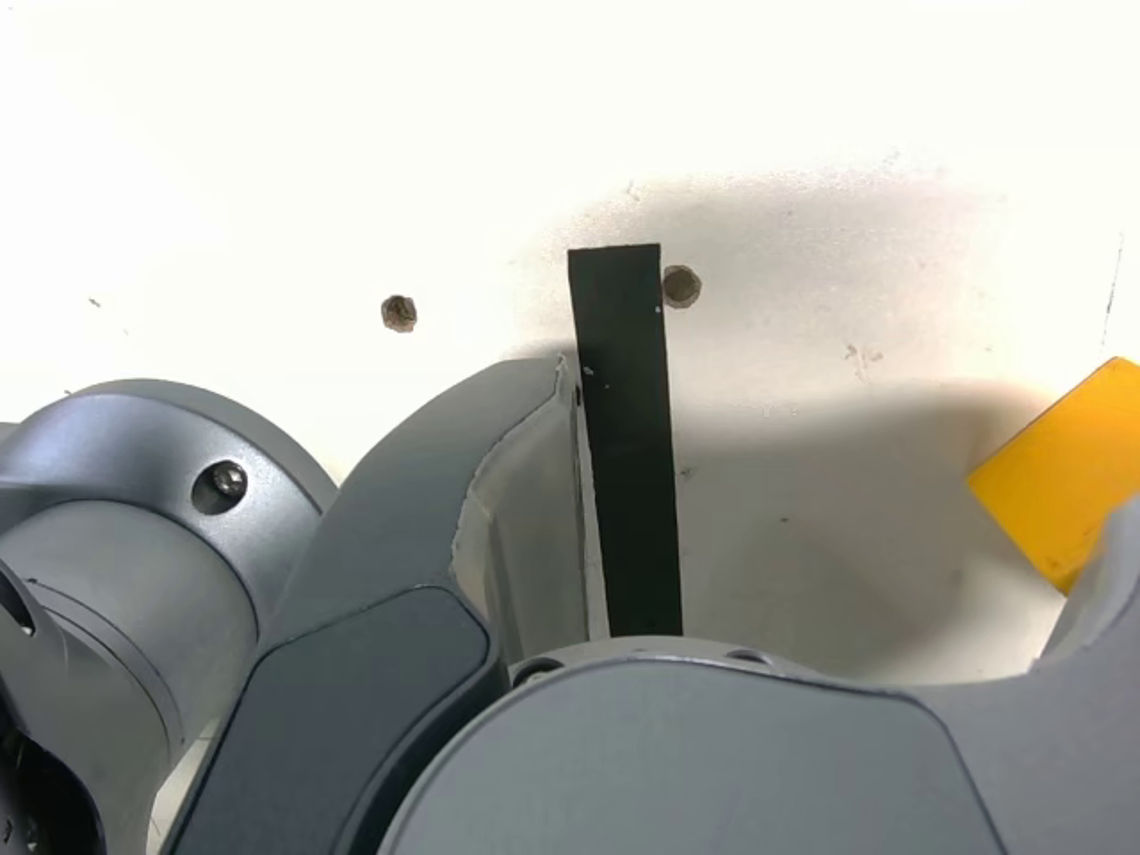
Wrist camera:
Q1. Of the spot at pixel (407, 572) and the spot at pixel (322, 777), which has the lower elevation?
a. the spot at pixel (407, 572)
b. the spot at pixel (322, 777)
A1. a.

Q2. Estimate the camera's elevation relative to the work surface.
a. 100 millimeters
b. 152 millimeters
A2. b.

